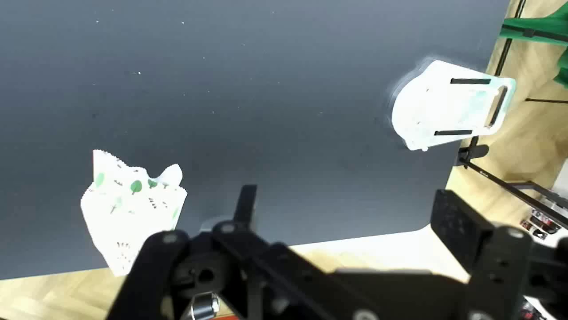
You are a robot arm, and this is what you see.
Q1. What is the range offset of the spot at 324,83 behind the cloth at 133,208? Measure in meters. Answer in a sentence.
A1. The extra depth of the spot at 324,83 over the cloth at 133,208 is 0.269 m.

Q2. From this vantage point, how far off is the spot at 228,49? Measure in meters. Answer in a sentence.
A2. From the look of it, the spot at 228,49 is 0.541 m from the camera.

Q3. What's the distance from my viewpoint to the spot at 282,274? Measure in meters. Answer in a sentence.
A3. From where the picture was taken, the spot at 282,274 is about 0.085 m away.

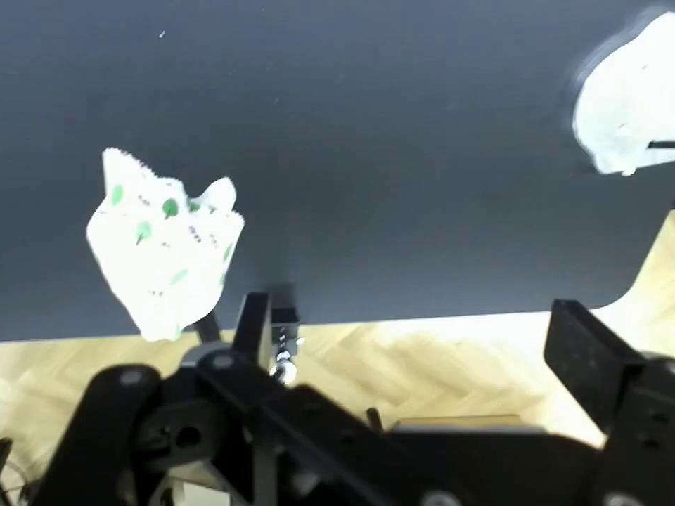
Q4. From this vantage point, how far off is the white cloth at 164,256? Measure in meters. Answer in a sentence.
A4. From the look of it, the white cloth at 164,256 is 0.340 m from the camera.

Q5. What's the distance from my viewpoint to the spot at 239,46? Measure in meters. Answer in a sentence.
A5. From where the picture was taken, the spot at 239,46 is about 0.532 m away.

